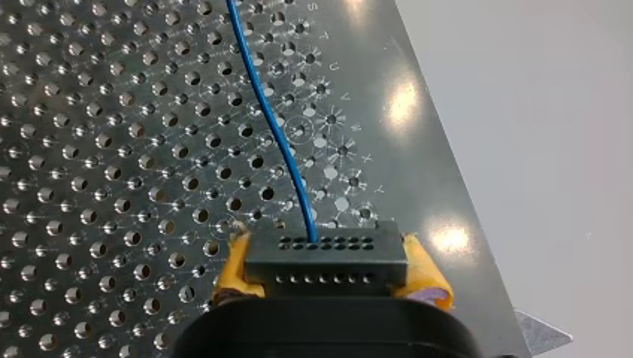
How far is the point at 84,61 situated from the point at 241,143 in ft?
0.349

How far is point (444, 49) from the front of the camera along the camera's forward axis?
11.16 inches

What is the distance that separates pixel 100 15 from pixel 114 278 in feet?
0.518

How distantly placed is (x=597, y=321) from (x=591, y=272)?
1.15 inches

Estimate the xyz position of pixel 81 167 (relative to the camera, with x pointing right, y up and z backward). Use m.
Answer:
(-0.137, 0.014, -0.262)

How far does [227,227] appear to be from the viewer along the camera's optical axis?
0.852ft

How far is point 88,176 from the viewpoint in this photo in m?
0.261

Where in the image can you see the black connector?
[326, 261]

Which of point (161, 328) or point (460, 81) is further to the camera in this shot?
point (460, 81)

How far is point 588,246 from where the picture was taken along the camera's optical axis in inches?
10.79

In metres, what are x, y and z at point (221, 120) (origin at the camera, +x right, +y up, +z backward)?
(-0.058, 0.043, -0.269)

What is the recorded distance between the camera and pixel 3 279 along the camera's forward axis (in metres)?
0.253

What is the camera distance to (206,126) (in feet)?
0.873

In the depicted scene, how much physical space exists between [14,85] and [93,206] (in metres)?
0.088

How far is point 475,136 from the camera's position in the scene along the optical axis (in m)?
0.278

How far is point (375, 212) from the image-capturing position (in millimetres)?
262

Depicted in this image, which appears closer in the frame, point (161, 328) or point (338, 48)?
point (161, 328)
